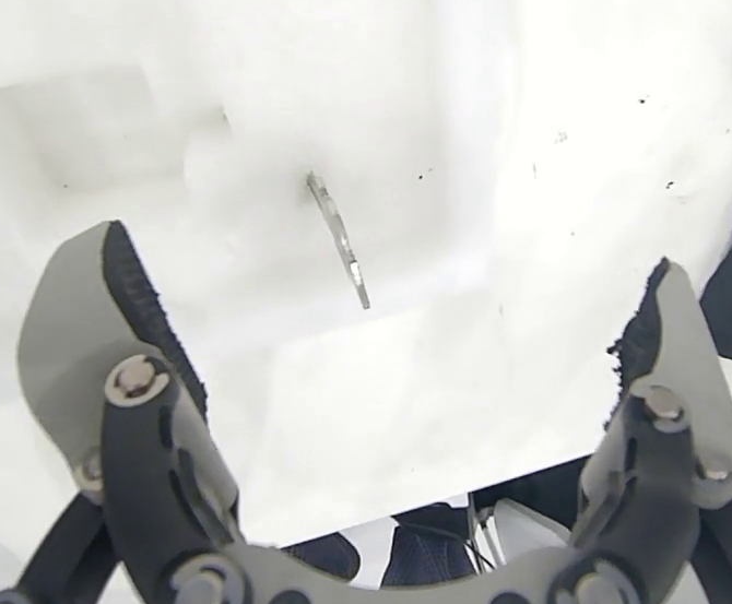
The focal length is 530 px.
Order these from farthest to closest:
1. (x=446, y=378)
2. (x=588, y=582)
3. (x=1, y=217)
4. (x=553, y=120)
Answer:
(x=446, y=378) > (x=553, y=120) > (x=1, y=217) > (x=588, y=582)

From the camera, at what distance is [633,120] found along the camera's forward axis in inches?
7.51

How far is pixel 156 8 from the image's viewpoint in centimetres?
11.5

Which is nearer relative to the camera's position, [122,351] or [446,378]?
[122,351]

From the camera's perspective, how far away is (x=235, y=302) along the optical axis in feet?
0.602

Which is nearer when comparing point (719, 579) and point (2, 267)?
point (719, 579)

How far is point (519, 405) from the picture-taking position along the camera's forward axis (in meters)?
0.296

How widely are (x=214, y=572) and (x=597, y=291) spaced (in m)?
0.229

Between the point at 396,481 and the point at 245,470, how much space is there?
9.0 centimetres

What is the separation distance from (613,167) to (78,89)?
189mm

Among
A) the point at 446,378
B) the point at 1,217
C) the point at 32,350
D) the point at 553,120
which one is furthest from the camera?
the point at 446,378

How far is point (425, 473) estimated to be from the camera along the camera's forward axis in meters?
0.319

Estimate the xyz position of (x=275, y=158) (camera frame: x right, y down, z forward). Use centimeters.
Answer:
(-2.5, -4.0, 14.5)

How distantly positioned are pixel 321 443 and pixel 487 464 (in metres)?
0.113

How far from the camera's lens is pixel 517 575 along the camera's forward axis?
2.58 inches

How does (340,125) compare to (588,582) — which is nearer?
(588,582)

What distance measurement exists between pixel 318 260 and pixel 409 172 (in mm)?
45

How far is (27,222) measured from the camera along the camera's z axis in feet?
0.478

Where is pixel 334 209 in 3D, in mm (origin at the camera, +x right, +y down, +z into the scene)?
(-9, -27, 153)

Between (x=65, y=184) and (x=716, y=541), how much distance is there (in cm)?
16.4

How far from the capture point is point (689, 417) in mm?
85

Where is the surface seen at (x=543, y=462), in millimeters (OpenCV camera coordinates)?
(116, 105, 342)

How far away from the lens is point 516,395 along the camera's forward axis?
0.952ft
